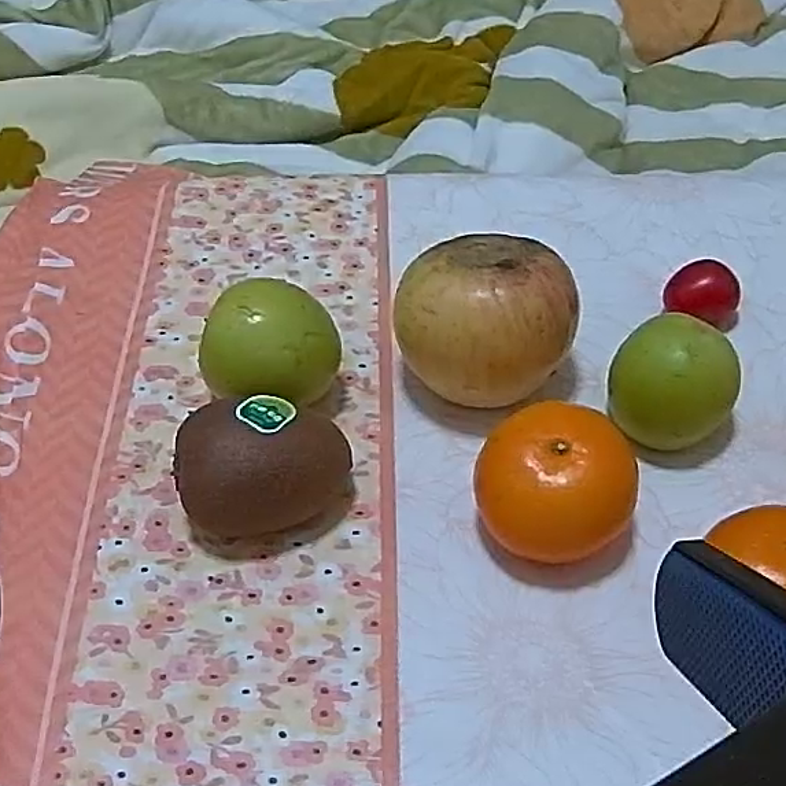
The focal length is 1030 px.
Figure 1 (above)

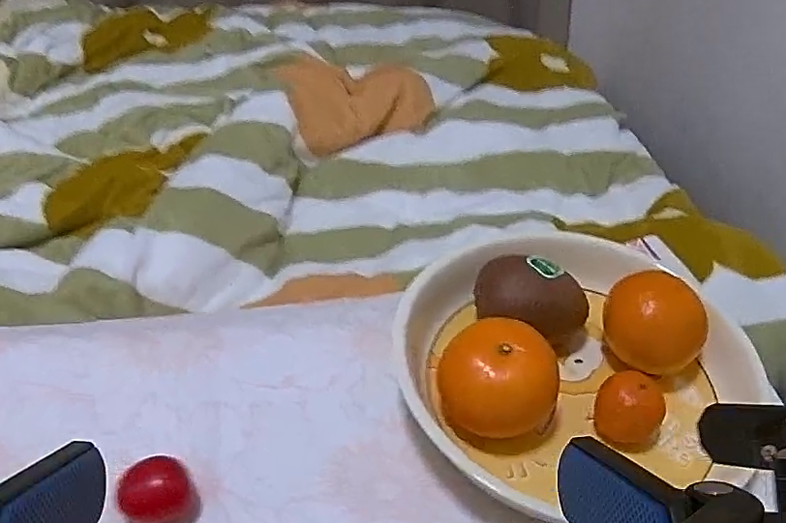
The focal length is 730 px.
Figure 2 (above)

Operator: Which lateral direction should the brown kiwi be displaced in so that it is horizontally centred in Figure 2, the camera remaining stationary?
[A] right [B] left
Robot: [B]
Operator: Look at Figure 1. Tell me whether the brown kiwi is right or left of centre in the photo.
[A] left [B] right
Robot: [A]
